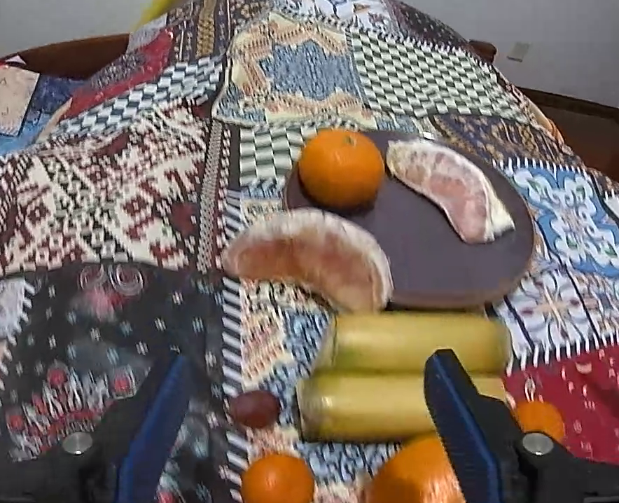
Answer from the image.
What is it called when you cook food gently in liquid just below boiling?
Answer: simmering
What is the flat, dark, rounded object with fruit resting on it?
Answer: a plate
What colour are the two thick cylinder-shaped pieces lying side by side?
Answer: They are yellow with a slight green tint.
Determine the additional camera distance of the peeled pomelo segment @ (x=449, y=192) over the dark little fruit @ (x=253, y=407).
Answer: The distance from the camera to the peeled pomelo segment @ (x=449, y=192) exceeds that to the dark little fruit @ (x=253, y=407) by 0.129 meters.
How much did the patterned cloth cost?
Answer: I can't tell from the photo what the cloth cost.
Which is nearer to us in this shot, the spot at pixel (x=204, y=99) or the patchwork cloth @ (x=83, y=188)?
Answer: Between the spot at pixel (x=204, y=99) and the patchwork cloth @ (x=83, y=188), the one closer to the camera is the patchwork cloth @ (x=83, y=188).
